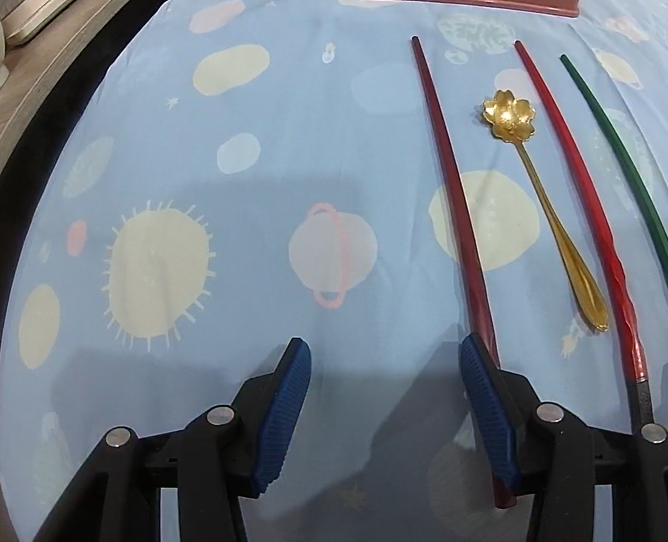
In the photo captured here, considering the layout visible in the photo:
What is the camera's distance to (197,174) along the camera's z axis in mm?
171

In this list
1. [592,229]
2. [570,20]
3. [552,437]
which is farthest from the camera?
[570,20]

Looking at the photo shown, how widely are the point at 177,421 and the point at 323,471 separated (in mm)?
60

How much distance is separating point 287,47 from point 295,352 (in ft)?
0.620

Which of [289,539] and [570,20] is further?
[570,20]

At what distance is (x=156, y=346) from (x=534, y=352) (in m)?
0.149

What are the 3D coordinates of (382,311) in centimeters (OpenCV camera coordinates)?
(1.7, 1.5, 13.2)

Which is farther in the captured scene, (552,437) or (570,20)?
(570,20)

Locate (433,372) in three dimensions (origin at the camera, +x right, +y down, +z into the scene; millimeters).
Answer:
(34, 36, 121)

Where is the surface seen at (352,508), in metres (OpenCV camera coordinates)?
(0.004, 0.082, 0.108)

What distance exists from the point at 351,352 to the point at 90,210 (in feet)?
0.551

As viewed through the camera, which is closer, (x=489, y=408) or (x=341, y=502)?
(x=489, y=408)

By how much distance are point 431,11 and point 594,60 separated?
11.7 cm

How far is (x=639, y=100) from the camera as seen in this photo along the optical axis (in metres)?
0.149

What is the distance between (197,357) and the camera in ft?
0.448

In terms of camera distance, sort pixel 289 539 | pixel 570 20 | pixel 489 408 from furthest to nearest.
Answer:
1. pixel 570 20
2. pixel 289 539
3. pixel 489 408

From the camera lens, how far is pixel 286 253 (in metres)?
0.147

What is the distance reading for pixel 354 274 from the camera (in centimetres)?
13.9

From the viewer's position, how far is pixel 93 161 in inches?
7.69

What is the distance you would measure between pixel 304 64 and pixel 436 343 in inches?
6.74

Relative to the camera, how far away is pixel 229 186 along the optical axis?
16.5 cm

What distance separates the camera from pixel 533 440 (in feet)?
0.218

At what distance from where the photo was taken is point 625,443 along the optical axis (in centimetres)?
5.9
